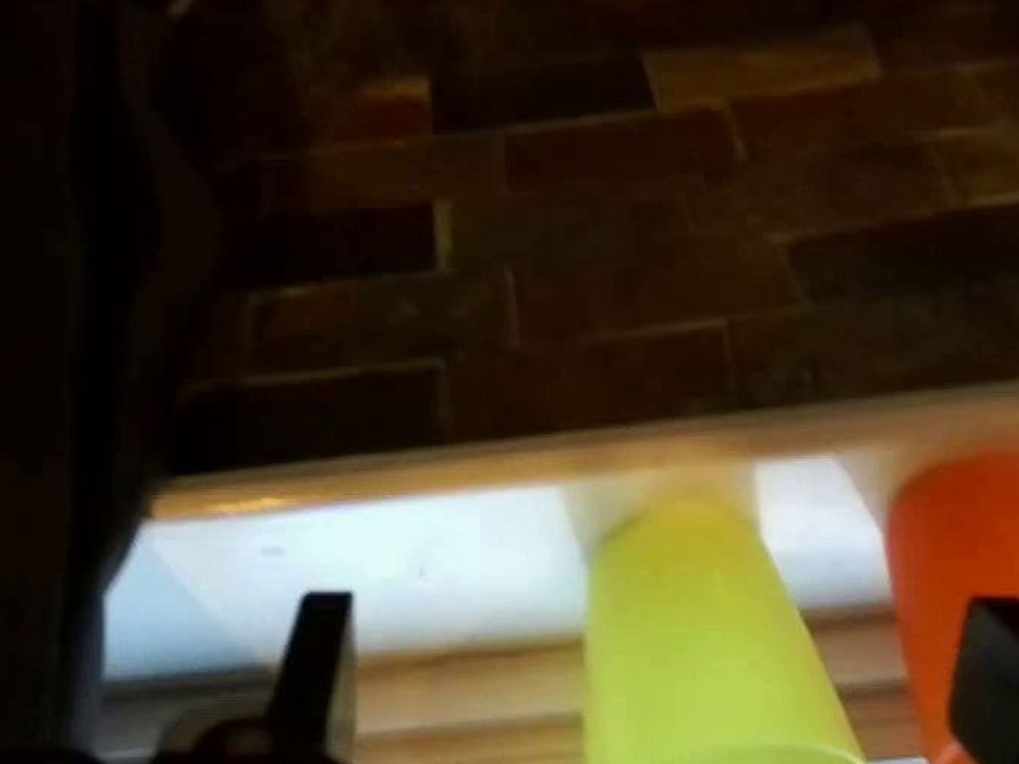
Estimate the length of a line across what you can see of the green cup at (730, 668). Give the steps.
True size ≈ 6.9 cm
Edge pixels: (585, 731), (809, 635)
Size in the image = √((809 - 585)² + (731 - 635)²) = 244 px
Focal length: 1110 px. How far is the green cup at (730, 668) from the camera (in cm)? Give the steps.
Depth = focal length · true size / size in the image = 1110 · 6.9 / 244 = 31.4 cm
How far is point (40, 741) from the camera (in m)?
0.270
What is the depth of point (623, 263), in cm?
41.6
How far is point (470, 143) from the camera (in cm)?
48.3
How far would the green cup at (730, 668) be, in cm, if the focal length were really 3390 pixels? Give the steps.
Depth = focal length · true size / size in the image = 3390 · 6.9 / 244 = 95.9 cm
